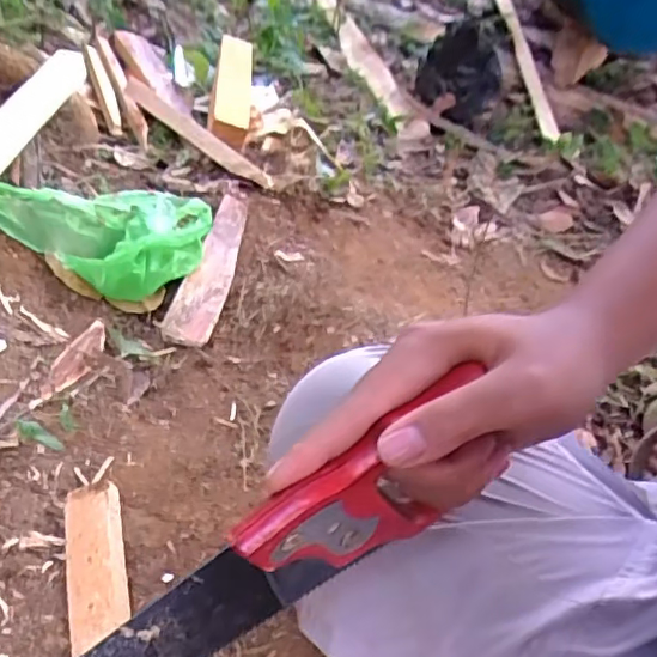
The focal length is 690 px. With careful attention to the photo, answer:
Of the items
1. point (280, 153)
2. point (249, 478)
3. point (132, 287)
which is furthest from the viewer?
point (280, 153)

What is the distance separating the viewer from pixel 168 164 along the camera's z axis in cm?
101.7

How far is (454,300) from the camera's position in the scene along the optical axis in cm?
101.6

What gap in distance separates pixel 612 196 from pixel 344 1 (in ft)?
2.653

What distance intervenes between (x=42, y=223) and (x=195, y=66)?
0.566 meters

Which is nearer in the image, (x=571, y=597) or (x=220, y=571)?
(x=220, y=571)

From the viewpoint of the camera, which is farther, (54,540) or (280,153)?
(280,153)

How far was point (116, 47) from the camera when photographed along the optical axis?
1225mm

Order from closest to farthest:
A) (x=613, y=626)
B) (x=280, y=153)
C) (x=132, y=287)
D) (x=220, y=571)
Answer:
(x=220, y=571) → (x=613, y=626) → (x=132, y=287) → (x=280, y=153)

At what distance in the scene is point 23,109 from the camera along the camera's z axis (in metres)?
0.703

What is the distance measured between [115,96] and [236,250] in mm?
417

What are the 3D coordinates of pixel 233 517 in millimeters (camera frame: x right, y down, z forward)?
(-82, 163, 574)

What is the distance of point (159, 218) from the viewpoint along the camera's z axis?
82.9 centimetres

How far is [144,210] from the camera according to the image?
82.6cm

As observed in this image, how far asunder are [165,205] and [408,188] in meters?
0.574

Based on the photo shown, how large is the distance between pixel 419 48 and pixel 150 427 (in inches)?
51.37

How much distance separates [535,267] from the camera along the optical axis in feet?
4.154

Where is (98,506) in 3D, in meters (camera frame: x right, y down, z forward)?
(-0.172, 0.132, 0.484)

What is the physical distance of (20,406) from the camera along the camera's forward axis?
56.2 centimetres

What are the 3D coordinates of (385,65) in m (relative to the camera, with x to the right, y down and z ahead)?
(0.106, -0.543, 1.621)

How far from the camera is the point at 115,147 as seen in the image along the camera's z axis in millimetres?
985

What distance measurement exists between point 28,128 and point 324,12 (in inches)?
47.02

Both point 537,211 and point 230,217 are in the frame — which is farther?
point 537,211
